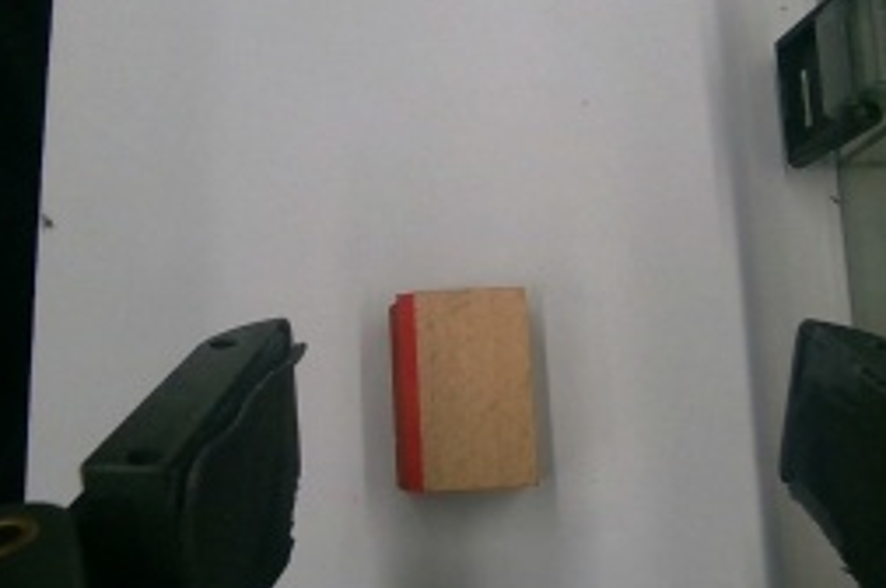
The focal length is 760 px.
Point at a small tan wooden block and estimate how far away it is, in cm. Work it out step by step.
Pixel: (471, 386)
Opposite edges: (459, 292), (469, 491)
Span in pixels = √((469 - 459)² + (491 - 292)²) = 199 px
Physical span ≈ 3.5 cm
Distance = focal length × physical span / span in pixels = 760 × 3.5 / 199 = 13.4 cm
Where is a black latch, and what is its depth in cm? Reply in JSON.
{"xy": [835, 64], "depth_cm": 13.6}
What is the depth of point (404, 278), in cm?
15.2
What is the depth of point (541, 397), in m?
0.15
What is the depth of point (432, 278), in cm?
15.2
